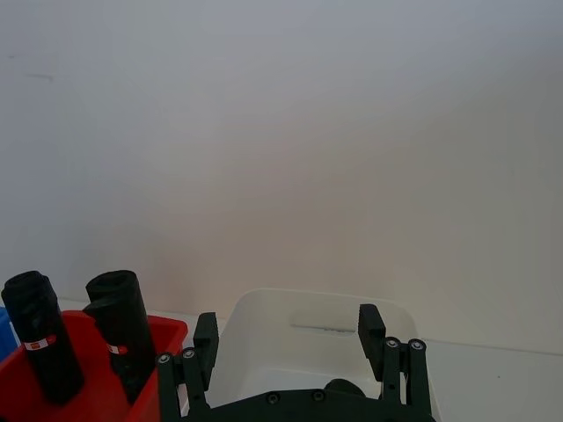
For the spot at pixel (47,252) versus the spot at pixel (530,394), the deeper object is the spot at pixel (47,252).
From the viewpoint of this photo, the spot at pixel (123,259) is 51cm away.
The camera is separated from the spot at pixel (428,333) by 48cm.
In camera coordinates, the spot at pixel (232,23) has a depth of 36cm.
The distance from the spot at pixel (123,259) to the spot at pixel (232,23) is 36cm.
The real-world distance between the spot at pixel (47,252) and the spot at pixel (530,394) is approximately 68cm.
